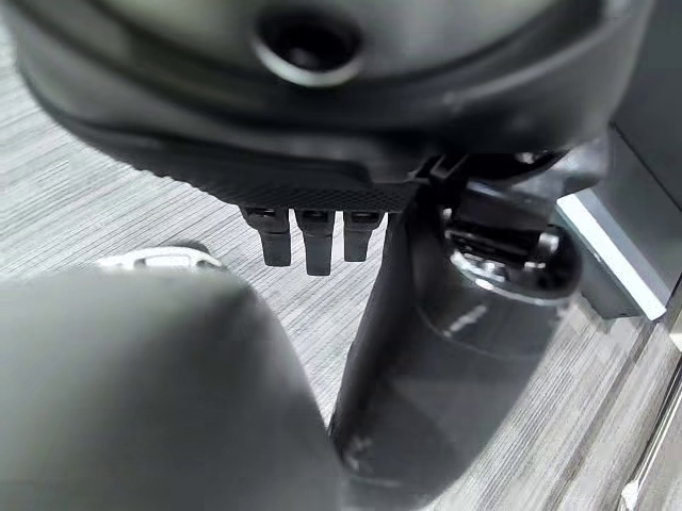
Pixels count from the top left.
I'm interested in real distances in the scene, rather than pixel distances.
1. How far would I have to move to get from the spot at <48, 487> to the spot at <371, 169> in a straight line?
10.8 centimeters
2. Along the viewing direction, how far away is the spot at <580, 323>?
75.7 centimeters
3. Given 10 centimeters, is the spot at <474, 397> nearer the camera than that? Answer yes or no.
yes
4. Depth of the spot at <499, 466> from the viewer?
64.1 centimeters
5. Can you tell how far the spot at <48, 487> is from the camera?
7.8 centimeters
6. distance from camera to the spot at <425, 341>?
7.1 centimeters
